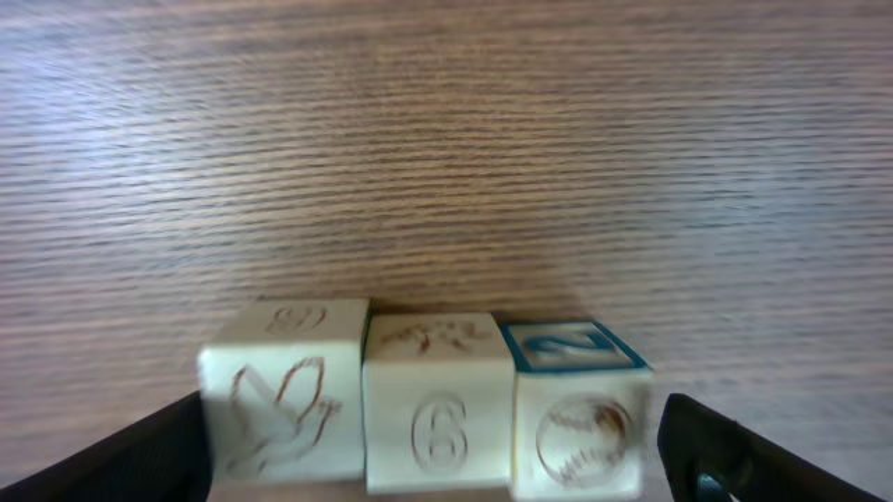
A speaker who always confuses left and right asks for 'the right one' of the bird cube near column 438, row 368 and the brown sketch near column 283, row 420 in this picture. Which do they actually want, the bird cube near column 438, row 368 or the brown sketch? the brown sketch
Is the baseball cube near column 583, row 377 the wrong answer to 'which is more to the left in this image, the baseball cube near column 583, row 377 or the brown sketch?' yes
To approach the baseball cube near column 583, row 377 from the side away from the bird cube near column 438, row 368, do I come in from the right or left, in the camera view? right
